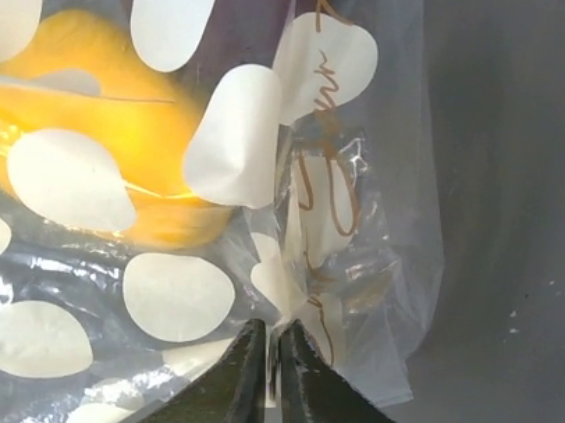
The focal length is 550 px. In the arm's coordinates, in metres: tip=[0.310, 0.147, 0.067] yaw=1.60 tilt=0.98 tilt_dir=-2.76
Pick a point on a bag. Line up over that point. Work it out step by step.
Bag: pixel (134, 137)
Spot straight below the gripper: (341, 315)
Error right in the image ≈ -0.028 m
Error up in the image ≈ 0.050 m
Image right, in the arm's axes = (cos(yaw), sin(yaw)) = (cos(1.60), sin(1.60)) = (-0.029, 1.000)
Image up, in the arm's axes = (-sin(yaw), cos(yaw)) = (-1.000, -0.029)
Move = error right × image right + error up × image up = -0.028 × (-0.029, 1.000) + 0.050 × (-1.000, -0.029) = (-0.049, -0.029) m
New position = tip + move = (0.310, 0.147) + (-0.049, -0.029) = (0.261, 0.118) m
Length of the move = √((-0.049)² + (-0.029)²) = 0.057 m
Lined up to begin with (within 0.02 m)? 0.057 ≥ 0.02, so no
